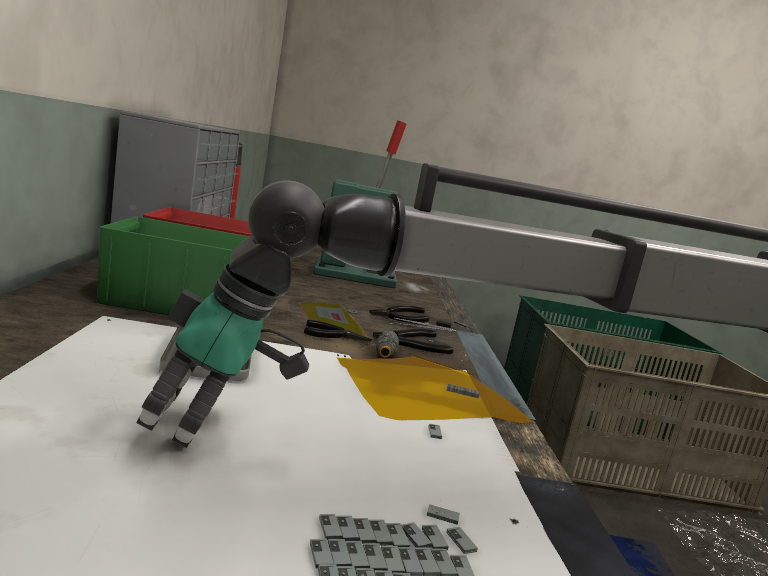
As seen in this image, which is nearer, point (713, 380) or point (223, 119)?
point (223, 119)

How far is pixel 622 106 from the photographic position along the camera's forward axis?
10.419ft

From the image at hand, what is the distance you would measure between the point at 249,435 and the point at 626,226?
3.124 meters

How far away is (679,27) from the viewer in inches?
121.79

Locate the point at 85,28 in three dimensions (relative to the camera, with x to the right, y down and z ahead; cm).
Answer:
(-52.9, -46.0, 105.1)

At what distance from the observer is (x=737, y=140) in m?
3.233

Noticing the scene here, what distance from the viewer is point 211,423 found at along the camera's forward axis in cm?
63.6

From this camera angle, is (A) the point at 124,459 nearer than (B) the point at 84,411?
Yes

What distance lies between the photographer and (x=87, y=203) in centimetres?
117.1

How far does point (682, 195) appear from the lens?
329.2 centimetres

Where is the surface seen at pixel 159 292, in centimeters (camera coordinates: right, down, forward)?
(-35.6, 0.7, 94.0)

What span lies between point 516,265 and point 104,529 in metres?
0.429

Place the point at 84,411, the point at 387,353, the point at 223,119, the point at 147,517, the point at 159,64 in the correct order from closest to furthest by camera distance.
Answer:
the point at 147,517
the point at 84,411
the point at 387,353
the point at 159,64
the point at 223,119

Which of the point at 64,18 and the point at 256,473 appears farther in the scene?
the point at 64,18

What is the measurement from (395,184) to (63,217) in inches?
89.99

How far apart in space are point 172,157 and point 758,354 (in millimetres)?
3573

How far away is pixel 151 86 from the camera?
1.403m

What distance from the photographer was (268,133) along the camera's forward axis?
10.267 feet

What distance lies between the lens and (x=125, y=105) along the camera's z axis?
1.276 m

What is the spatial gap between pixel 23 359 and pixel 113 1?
2.541 feet

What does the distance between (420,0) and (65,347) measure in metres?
2.812

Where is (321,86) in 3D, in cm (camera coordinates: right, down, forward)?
(-32.8, -105.7, 311.1)

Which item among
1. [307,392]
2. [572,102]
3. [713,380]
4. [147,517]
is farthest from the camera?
[572,102]
